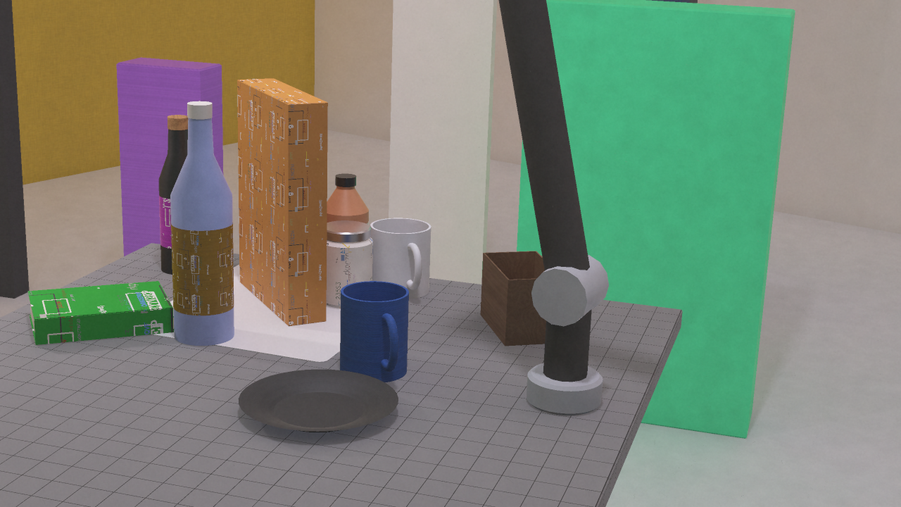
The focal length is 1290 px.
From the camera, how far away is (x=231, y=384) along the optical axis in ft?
4.944

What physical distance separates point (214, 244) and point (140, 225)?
5.509ft

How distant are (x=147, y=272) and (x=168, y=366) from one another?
39.0cm

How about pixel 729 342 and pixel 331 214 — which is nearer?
pixel 331 214

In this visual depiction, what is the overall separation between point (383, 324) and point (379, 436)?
0.168 metres

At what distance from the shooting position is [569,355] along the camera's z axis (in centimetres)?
144.9

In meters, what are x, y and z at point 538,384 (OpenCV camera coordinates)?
(0.100, 0.148, 1.456)

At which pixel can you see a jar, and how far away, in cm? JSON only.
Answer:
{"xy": [347, 257], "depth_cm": 175.4}

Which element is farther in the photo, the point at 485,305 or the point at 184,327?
the point at 485,305

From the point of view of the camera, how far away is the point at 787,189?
4866mm

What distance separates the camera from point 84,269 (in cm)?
391.1

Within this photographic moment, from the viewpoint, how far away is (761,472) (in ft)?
8.907

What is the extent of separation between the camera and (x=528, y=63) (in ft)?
4.543

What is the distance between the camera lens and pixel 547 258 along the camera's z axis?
1433 mm

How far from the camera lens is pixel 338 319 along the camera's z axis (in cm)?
173.7

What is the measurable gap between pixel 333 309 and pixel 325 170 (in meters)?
0.213

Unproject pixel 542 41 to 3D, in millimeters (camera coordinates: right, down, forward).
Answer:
(98, -228, 1383)

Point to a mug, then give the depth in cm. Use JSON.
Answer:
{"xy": [374, 329], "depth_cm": 150.8}

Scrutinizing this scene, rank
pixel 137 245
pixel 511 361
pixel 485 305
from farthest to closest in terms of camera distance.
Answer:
1. pixel 137 245
2. pixel 485 305
3. pixel 511 361
